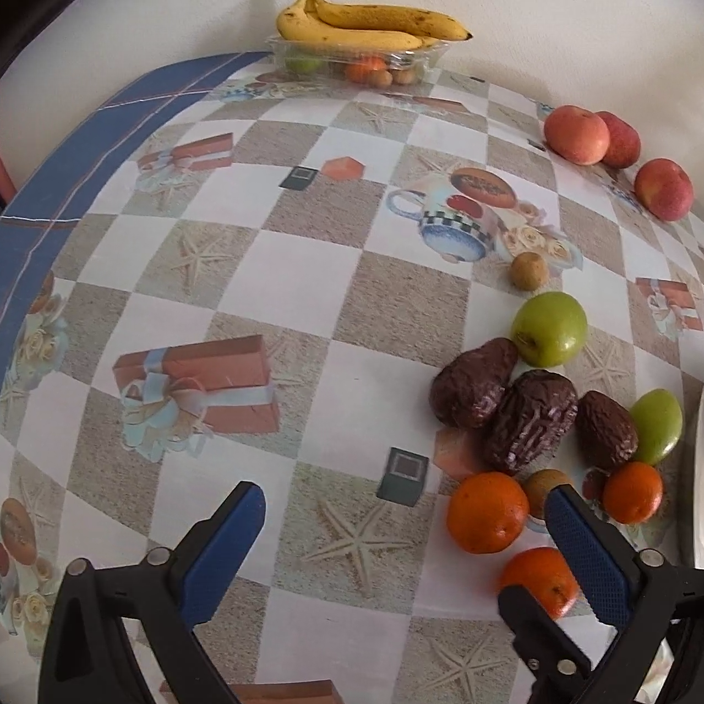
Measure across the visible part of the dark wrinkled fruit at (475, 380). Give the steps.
Actual size ≈ 2.7 cm
Edge pixels: (444, 368), (503, 392)
Size in the image = √((503 − 444)² + (392 − 368)²) = 64 px
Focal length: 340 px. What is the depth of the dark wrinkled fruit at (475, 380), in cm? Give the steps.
Distance = focal length × actual size ÷ size in the image = 340 × 2.7 ÷ 64 = 14.3 cm
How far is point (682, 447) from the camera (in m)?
0.185
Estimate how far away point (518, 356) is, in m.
0.162
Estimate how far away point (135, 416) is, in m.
0.130
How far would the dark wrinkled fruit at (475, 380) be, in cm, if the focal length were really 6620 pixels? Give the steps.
Distance = focal length × actual size ÷ size in the image = 6620 × 2.7 ÷ 64 = 279.3 cm
